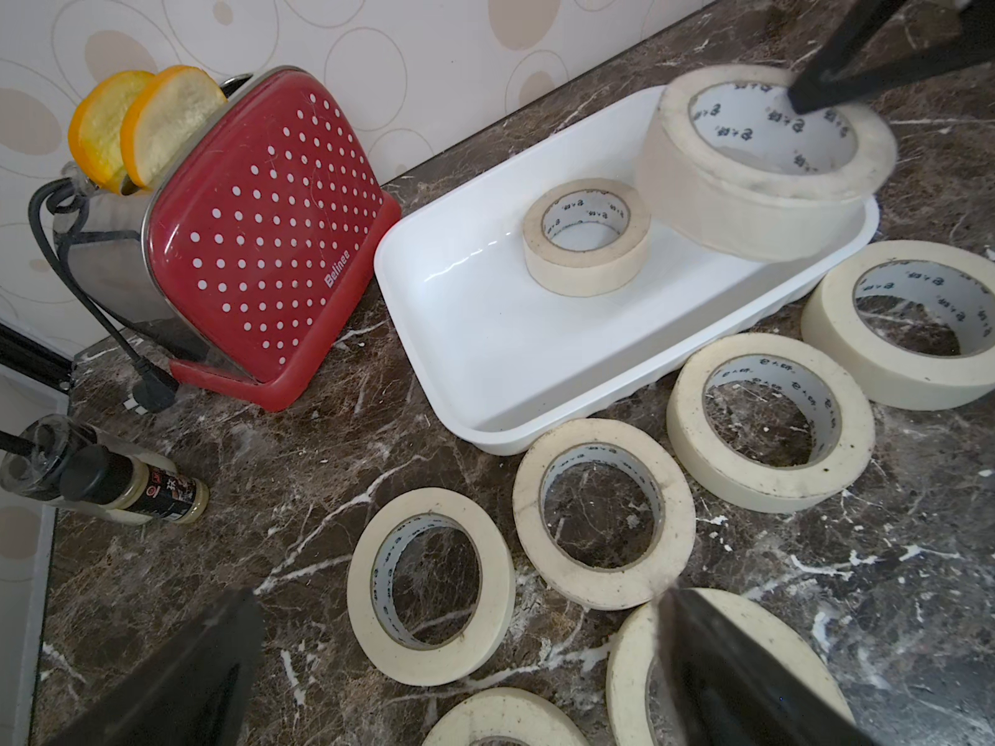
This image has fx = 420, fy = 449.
Input: What's the left/right, up/down, in/out move that gets the jaws onto the red polka-dot toaster?
A. left by 15.6 cm, then down by 3.7 cm, then forward by 30.2 cm
B. left by 15.6 cm, then up by 3.7 cm, then forward by 30.2 cm
C. right by 15.6 cm, then down by 3.7 cm, then forward by 30.2 cm
D. right by 15.6 cm, then up by 3.7 cm, then forward by 30.2 cm
Output: B
Input: remaining TCP advance to the roll near x=775, y=361?
A. 48.6 cm
B. 31.9 cm
C. 21.0 cm
D. 13.8 cm
Output: C
Input: Determine how far the end effector tips are from the small seasoning bottle near x=112, y=480.
A. 70.8 cm
B. 297.6 cm
C. 34.6 cm
D. 145.2 cm
Output: C
Input: For alignment with the roll near x=775, y=361, what lateral step should the arm take?
A. right by 22.9 cm
B. left by 22.9 cm
Output: A
